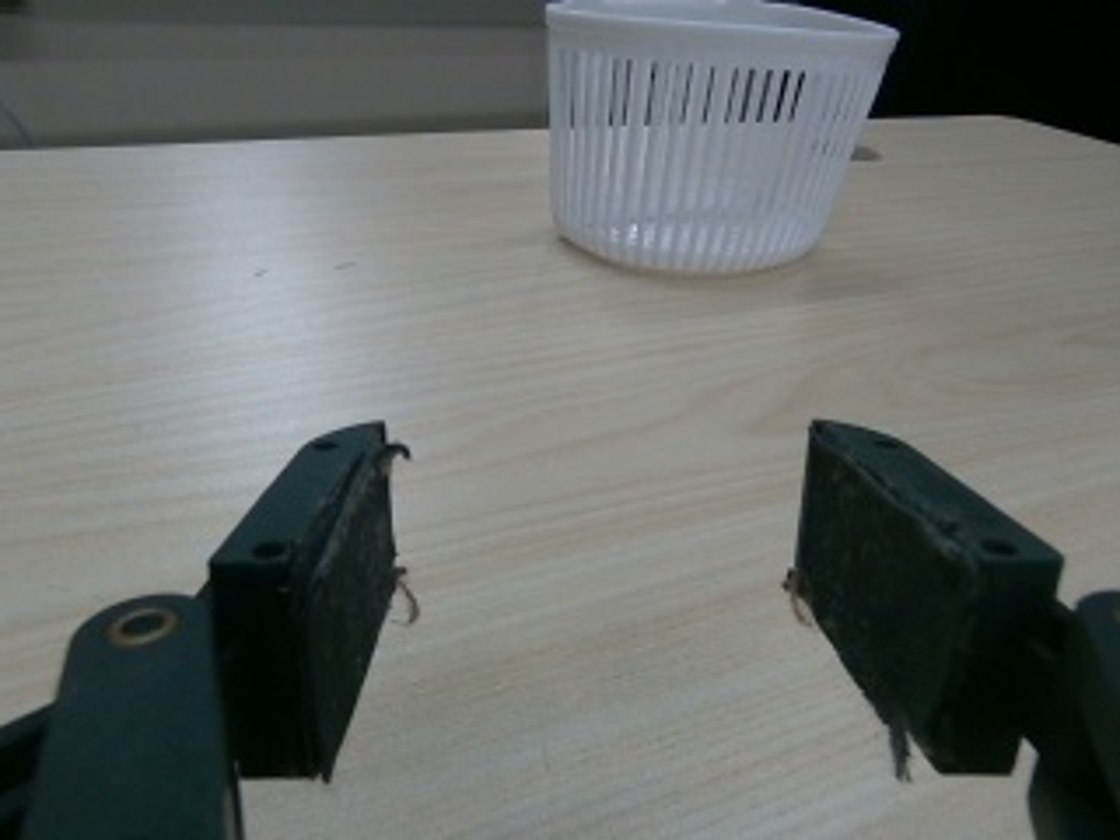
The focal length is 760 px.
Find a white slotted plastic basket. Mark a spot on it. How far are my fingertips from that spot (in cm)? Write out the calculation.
Where the fingertips would meet: pixel (603, 471), depth ≈ 11.4 cm
White slotted plastic basket: pixel (712, 92), depth ≈ 27.3 cm
Forward = object depth − fingertip depth = 27.3 − 11.4 = 15.9 cm
Right of the fingertips ≈ 5.3 cm
Down from the fingertips ≈ -12.6 cm
Total distance = √(forward² + right² + down²) = √(15.9² + 5.3² + (-12.6)²) = 21.0 cm
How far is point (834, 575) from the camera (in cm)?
9.1
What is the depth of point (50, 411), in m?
0.22
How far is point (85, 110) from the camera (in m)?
1.38
